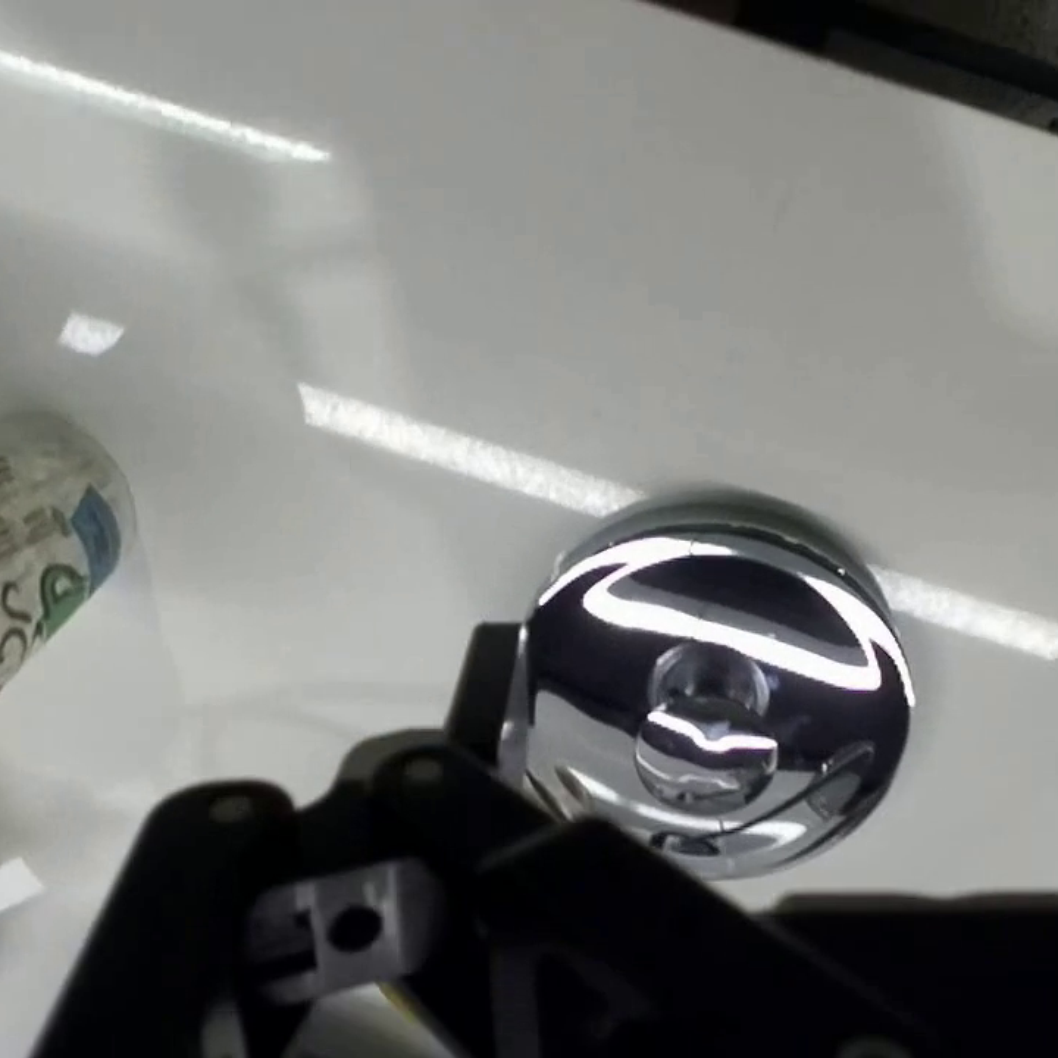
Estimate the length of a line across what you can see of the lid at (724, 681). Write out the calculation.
Physical span ~ 12.2 cm
Edge pixels: (540, 599), (899, 760)
Span in the image = sqrt((899 - 540)**2 + (760 - 599)**2) = 393 px
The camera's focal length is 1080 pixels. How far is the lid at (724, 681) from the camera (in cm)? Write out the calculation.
Depth = focal length * physical span / span in the image = 1080 * 12.2 / 393 = 33.5 cm
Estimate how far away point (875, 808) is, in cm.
34.4
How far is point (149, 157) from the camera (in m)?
0.312
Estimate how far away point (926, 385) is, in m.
0.310
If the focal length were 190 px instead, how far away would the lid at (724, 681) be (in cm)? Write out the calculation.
Depth = focal length * physical span / span in the image = 190 * 12.2 / 393 = 5.9 cm
